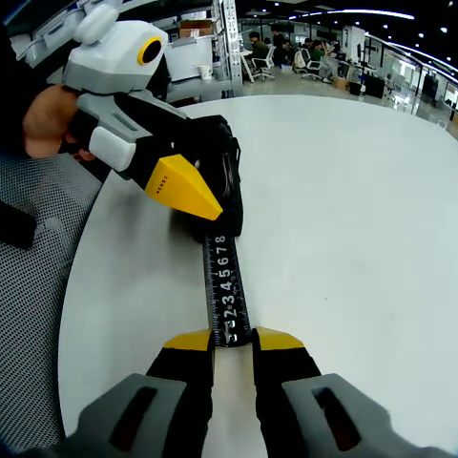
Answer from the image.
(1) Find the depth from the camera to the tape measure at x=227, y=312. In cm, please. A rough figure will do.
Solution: 12 cm from the camera.
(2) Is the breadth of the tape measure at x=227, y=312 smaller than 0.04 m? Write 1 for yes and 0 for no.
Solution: 1
